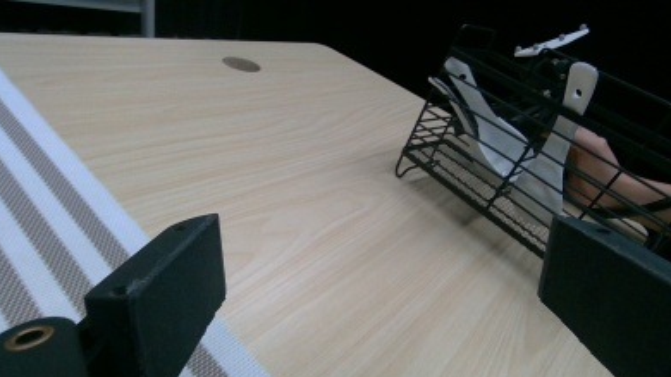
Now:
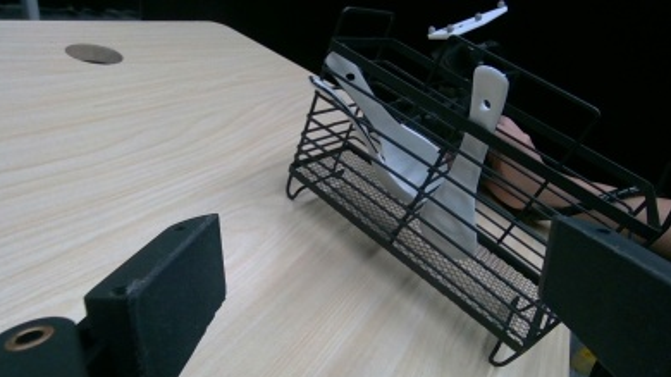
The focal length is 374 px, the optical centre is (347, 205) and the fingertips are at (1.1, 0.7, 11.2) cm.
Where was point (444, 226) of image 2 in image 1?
[535, 193]
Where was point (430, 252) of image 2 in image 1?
[523, 215]
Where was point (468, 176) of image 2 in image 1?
[558, 151]
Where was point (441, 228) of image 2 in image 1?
[533, 194]
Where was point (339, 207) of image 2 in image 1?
[445, 181]
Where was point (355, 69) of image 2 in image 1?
[467, 71]
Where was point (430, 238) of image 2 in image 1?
[523, 203]
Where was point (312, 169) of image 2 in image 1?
[424, 152]
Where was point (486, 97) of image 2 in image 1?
[578, 87]
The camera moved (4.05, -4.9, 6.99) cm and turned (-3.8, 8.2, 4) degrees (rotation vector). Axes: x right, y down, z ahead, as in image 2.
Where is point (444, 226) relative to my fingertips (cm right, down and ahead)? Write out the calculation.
Same point in image 1: (535, 193)
Lens distortion: small
Corrected for the turn = (535, 193) rotated by (3.8, -8.2, -4) degrees = (471, 159)
Disparity in y = 159 − 226 = -67 px
Pixels from centre = 159 − 205 = -46 px
Depth = (focal length × move down − pixels from centre × move ahead) ÷ disparity = (374 × (-4.9) − (-46) × 6.99) ÷ (-67) = (-1832.6 − (-321.54)) ÷ (-67) = -1511.06 ÷ (-67) = 22.6 cm
Right of the camera = (x − centre x) × depth ÷ focal length = (444 − 347) × 22.6 ÷ 374 = 5.9 cm
Down from the camera = (y − centre y) × depth ÷ focal length = (226 − 205) × 22.6 ÷ 374 = 1.3 cm
Offset = (right, down, depth) − fingertips = (5.9, 1.3, 22.6) − (1.1, 0.7, 11.2) = (4.8, 0.6, 11.4) cm
Between the fingers? no
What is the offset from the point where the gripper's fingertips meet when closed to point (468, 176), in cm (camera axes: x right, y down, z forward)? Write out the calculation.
Same point in image 1: (558, 151)
Lens distortion: small
Corrected for the turn = (558, 151) rotated by (3.8, -8.2, -4) degrees = (490, 118)
Disparity in y = 118 − 176 = -58 px
Pixels from centre = 118 − 205 = -87 px
Depth = (focal length × move down − pixels from centre × move ahead) ÷ disparity = (374 × (-4.9) − (-87) × 6.99) ÷ (-58) = (-1832.6 − (-608.13)) ÷ (-58) = -1224.47 ÷ (-58) = 21.1 cm
Right of the camera = (x − centre x) × depth ÷ focal length = (468 − 347) × 21.1 ÷ 374 = 6.8 cm
Down from the camera = (y − centre y) × depth ÷ focal length = (176 − 205) × 21.1 ÷ 374 = -1.6 cm
Offset = (right, down, depth) − fingertips = (6.8, -1.6, 21.1) − (1.1, 0.7, 11.2) = (5.7, -2.3, 9.9) cm
Between the fingers? no
